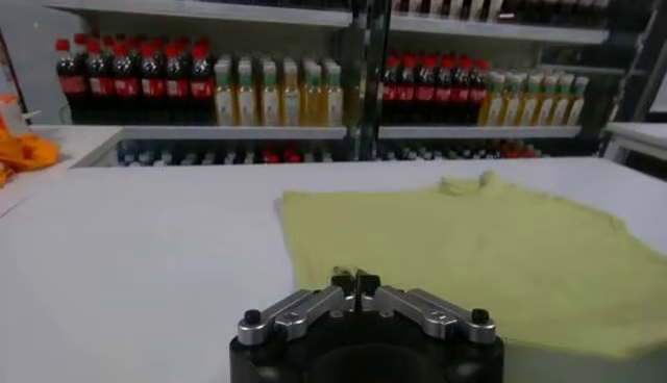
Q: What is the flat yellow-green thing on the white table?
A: It's a piece of fabric that looks like a T-shirt.
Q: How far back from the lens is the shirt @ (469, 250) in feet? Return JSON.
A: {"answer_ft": 1.5}
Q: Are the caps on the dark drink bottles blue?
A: No, they're red.
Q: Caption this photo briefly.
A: Gripper facing cloth and shelved drinks
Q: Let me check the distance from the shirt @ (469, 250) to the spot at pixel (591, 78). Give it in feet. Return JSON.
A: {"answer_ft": 4.4}
